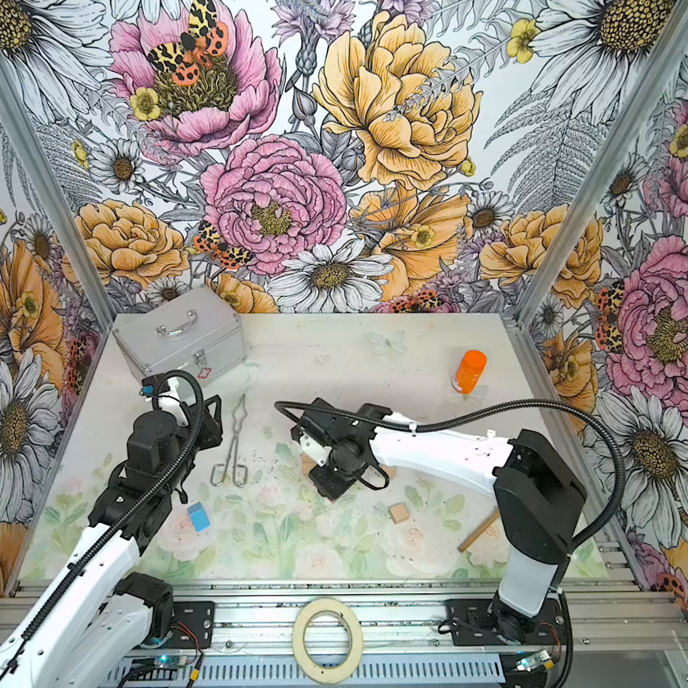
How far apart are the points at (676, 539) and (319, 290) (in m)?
0.911
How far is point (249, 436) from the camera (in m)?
0.984
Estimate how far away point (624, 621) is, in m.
0.776
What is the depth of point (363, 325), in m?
1.226
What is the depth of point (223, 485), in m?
0.915
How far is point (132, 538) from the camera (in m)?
0.528
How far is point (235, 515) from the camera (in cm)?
87.8
